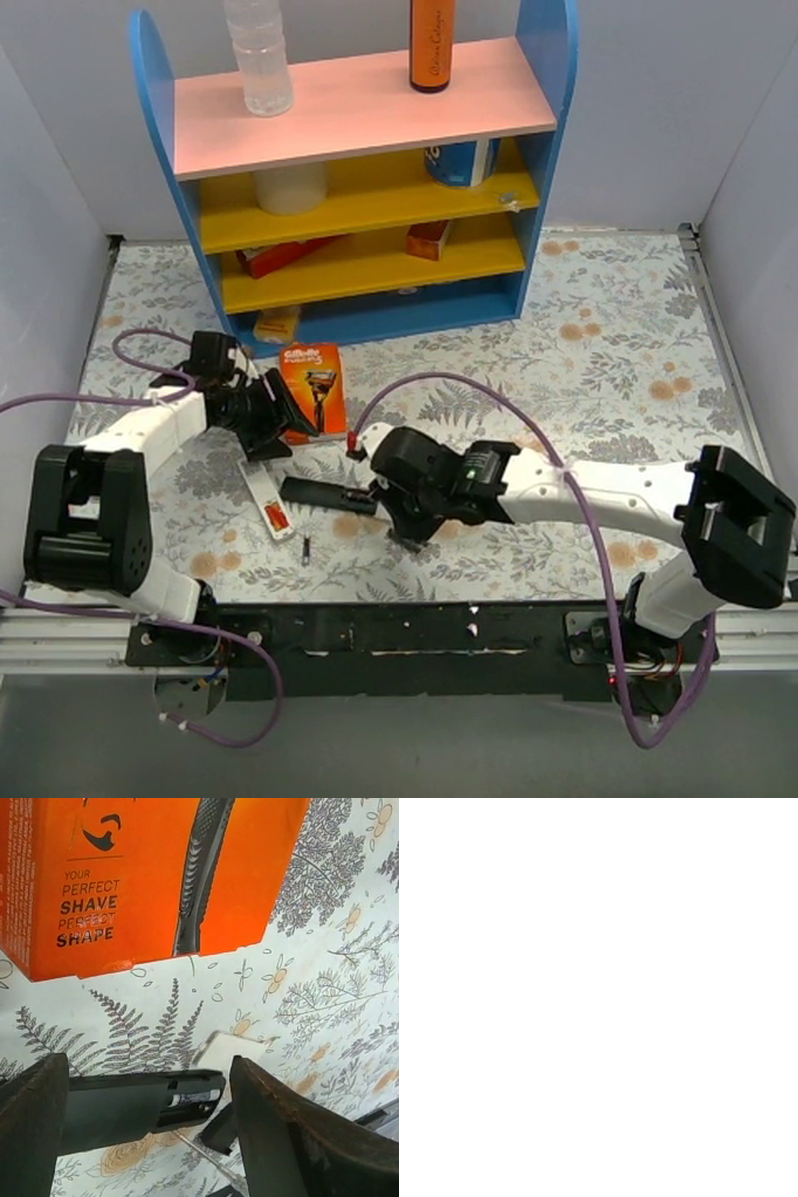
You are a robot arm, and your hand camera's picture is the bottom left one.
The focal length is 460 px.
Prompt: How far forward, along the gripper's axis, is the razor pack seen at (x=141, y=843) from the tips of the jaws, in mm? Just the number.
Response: 34

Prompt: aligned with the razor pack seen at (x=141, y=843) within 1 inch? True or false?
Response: False

